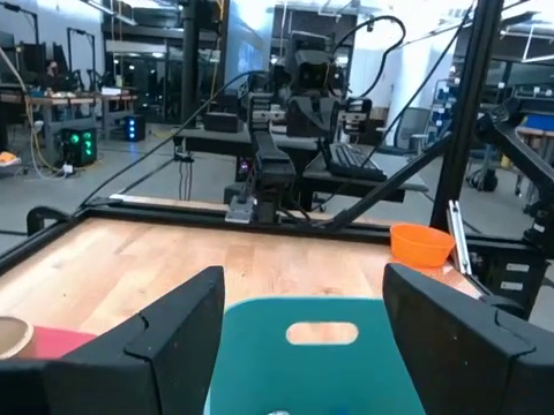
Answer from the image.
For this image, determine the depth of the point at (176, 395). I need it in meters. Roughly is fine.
0.07 meters.
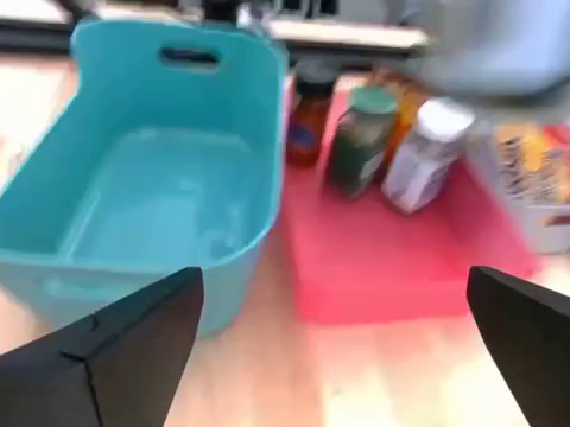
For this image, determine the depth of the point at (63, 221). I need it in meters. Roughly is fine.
0.32 meters.
